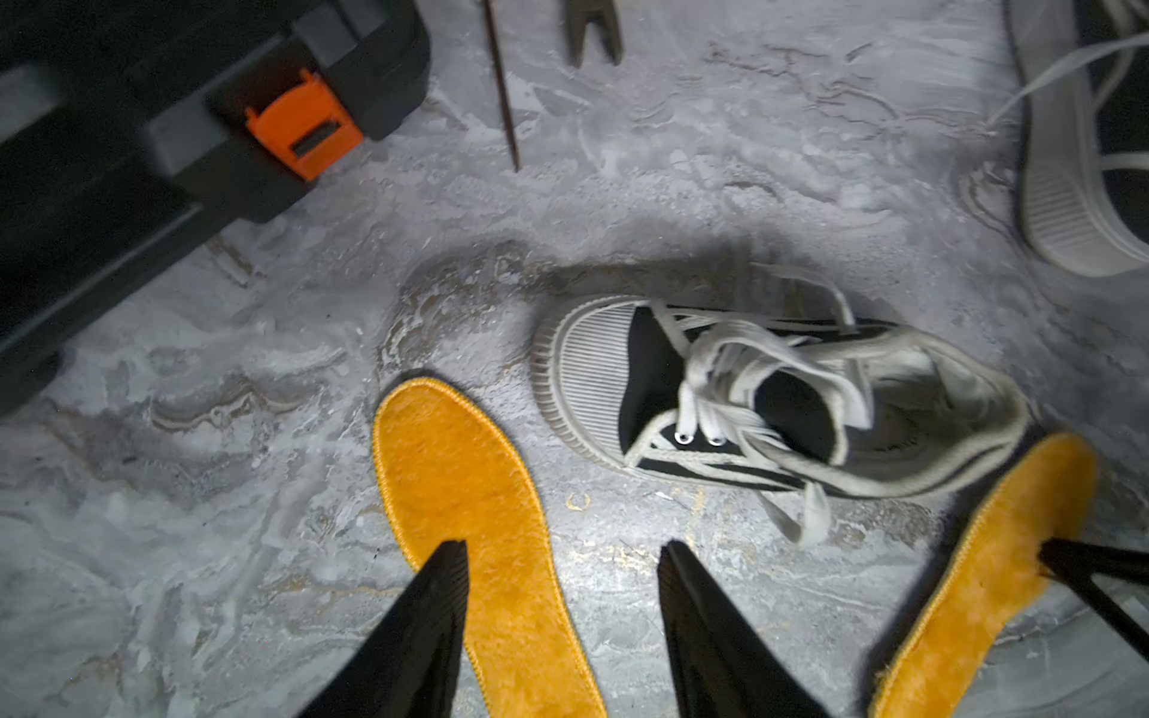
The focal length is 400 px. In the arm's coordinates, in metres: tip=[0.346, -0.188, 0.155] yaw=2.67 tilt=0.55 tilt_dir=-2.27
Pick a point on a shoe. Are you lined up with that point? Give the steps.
Shoe: pixel (844, 405)
Spot straight below the gripper: (532, 448)
Offset right in the image ≈ 0.110 m
Offset up in the image ≈ 0.030 m
Image right, in the arm's axes = (cos(yaw), sin(yaw)) = (cos(2.67), sin(2.67)) = (-0.891, 0.454)
Image up, in the arm's axes = (-sin(yaw), cos(yaw)) = (-0.454, -0.891)
Move = offset right × image right + offset up × image up = 0.110 × (-0.891, 0.454) + 0.030 × (-0.454, -0.891) = (-0.112, 0.023) m
New position = tip + move = (0.346, -0.188) + (-0.112, 0.023) = (0.234, -0.165) m
Length of the move = √((-0.112)² + 0.023²) = 0.114 m
Lined up (within 0.02 m)? 0.114 ≥ 0.02, so no
